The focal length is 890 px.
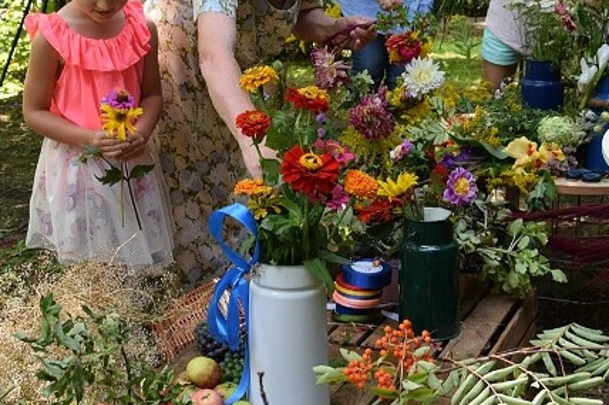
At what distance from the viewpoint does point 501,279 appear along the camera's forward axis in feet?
7.42

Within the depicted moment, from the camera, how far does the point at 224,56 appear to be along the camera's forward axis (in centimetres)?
209

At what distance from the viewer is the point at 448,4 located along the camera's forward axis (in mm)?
3522

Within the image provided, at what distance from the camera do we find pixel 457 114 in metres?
2.62

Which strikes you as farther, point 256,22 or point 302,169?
point 256,22

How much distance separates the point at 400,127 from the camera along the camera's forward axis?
2142mm

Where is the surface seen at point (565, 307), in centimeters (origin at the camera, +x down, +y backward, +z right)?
(36, -323, 91)

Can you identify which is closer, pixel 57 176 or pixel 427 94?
pixel 427 94

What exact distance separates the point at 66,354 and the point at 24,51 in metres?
6.10

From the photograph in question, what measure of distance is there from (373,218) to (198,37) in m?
0.80

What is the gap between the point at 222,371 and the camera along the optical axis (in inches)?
73.7

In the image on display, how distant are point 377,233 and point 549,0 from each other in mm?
1219

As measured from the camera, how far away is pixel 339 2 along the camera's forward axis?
12.2 ft

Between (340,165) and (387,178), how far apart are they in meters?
0.49

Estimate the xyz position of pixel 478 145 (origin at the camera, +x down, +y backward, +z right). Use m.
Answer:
(-0.16, -2.55, 0.49)

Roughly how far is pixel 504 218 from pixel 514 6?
0.93m

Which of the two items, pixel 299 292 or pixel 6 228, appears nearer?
pixel 299 292

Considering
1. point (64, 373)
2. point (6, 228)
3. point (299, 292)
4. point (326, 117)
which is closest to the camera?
point (64, 373)

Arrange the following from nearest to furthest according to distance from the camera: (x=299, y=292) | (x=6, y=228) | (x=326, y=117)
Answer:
(x=299, y=292), (x=326, y=117), (x=6, y=228)

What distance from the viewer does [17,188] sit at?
4.78 metres

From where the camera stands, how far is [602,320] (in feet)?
10.3

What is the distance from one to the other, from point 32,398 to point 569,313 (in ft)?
7.03

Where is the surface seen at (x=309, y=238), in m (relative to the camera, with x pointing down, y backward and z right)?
(0.06, -1.61, 0.01)
